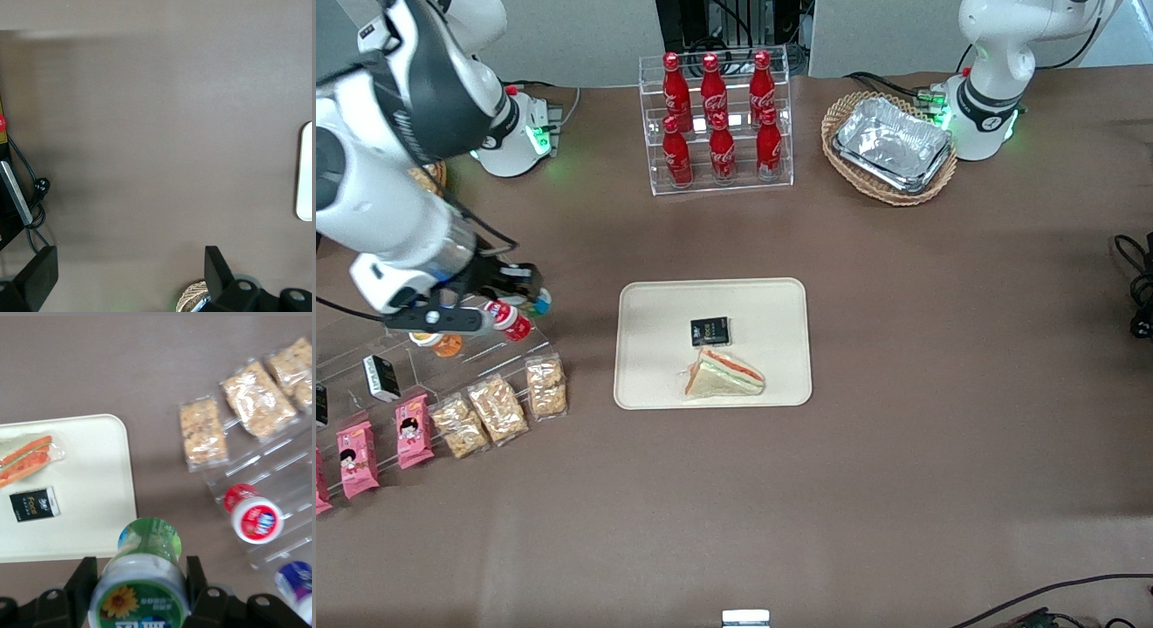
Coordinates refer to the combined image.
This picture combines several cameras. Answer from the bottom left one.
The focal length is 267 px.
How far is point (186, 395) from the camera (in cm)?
44.3
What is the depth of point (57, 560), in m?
0.530
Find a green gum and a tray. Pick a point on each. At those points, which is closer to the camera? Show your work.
Green gum: at (139, 588), depth: about 13.3 cm
Tray: at (91, 482), depth: about 48.6 cm
Compare the depths: 13.3 < 48.6
Closer: green gum
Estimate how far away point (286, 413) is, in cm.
39.0
